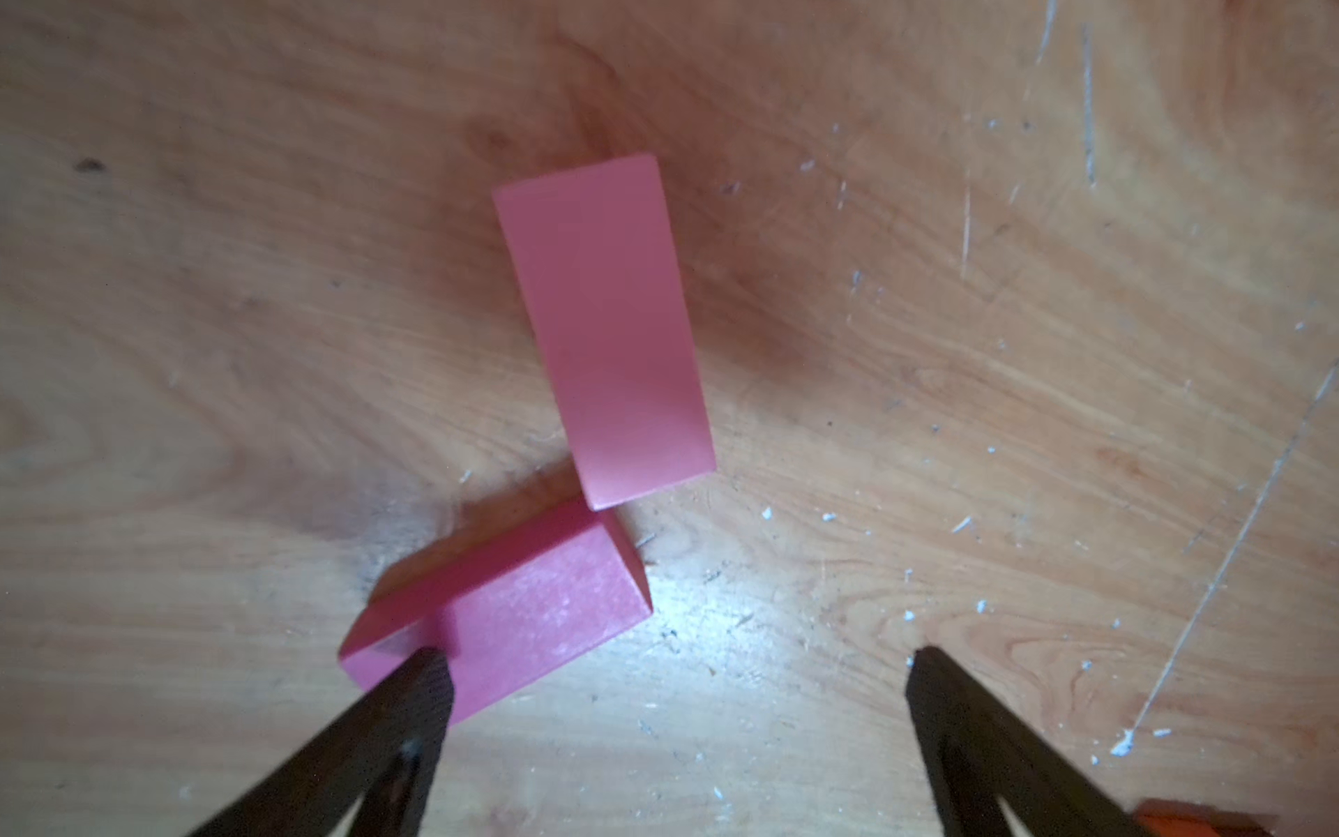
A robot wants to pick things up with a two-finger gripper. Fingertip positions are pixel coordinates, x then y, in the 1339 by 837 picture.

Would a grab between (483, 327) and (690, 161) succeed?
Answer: Yes

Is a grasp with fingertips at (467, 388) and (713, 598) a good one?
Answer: Yes

